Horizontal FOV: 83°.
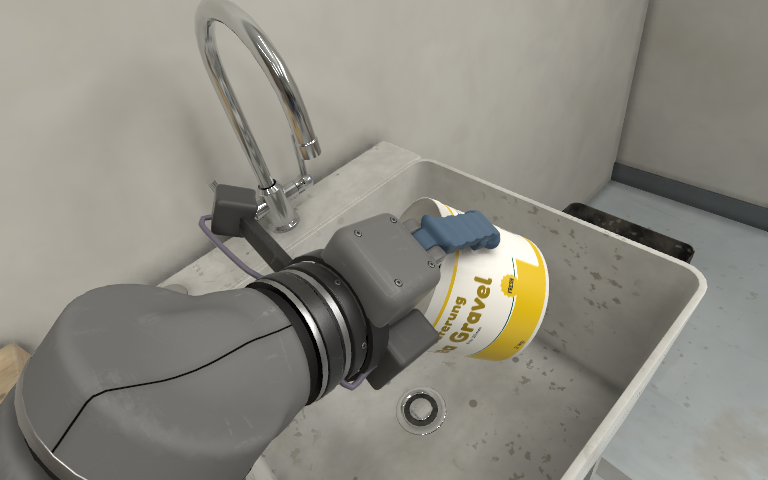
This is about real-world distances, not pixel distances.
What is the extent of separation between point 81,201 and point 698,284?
2.589 feet

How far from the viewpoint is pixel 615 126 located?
5.675 ft

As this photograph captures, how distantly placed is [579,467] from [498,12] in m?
0.937

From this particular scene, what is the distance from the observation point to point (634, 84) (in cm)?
165.1

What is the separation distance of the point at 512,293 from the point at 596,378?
0.539 m

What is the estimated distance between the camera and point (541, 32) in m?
1.125

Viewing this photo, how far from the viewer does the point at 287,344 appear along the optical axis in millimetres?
170

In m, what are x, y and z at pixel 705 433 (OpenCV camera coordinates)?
(0.860, 0.518, 1.154)

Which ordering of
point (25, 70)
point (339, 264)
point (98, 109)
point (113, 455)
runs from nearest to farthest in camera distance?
point (113, 455) → point (339, 264) → point (25, 70) → point (98, 109)

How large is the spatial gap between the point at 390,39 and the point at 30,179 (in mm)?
609

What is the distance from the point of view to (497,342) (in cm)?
35.2

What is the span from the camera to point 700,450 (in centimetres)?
112.8

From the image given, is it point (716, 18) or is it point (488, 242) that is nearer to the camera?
point (488, 242)

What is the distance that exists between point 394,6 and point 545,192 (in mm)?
981

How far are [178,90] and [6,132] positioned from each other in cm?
20.1

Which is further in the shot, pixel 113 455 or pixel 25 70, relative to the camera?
pixel 25 70

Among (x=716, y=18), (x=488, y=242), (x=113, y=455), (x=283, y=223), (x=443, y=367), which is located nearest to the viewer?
(x=113, y=455)

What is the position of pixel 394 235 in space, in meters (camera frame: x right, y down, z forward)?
(0.005, -0.002, 0.213)

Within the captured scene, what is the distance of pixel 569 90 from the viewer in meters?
1.354

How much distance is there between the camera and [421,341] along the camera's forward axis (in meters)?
0.224

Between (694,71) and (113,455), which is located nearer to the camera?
(113,455)

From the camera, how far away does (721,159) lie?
157.5 centimetres

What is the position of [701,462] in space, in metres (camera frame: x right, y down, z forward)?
(0.816, 0.572, 1.109)
